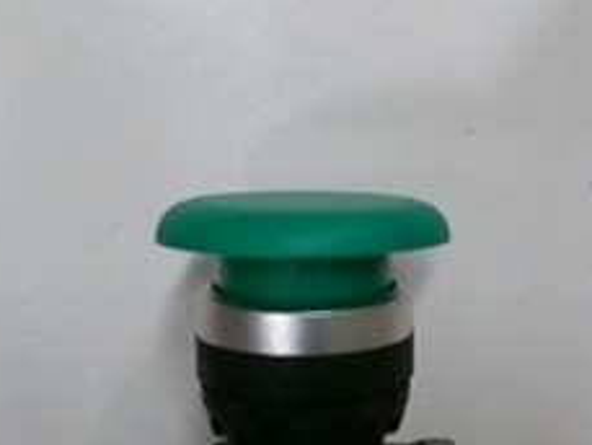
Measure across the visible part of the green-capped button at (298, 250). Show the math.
Real size ≈ 2.9 cm
Edge pixels: (184, 250), (414, 250)
Size in pixels = 414 - 184 = 230 px
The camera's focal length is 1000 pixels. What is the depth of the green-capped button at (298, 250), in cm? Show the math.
Distance = focal length * real size / size in pixels = 1000 * 2.9 / 230 = 12.6 cm
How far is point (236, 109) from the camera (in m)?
0.158
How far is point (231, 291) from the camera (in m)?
0.131
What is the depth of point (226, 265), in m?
0.131
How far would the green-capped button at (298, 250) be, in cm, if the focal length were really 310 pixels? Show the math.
Distance = focal length * real size / size in pixels = 310 * 2.9 / 230 = 3.9 cm
